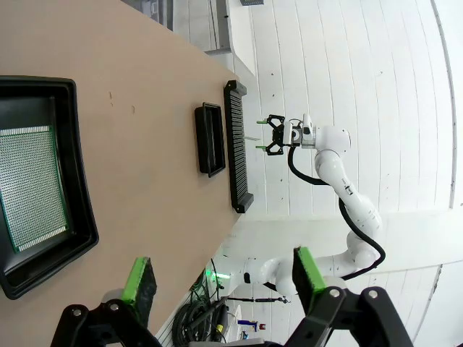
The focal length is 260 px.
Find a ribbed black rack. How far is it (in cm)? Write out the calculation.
Location: (234, 90)
Edges: (234, 80), (243, 213)
Apparent span = √((243 - 234)² + (213 - 80)²) = 133 px
Physical span ≈ 47.5 cm
Distance = focal length · physical span / apparent span = 260 · 47.5 / 133 = 92.9 cm
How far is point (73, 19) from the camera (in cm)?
24.5
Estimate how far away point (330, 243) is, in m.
2.030
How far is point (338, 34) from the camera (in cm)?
174.9
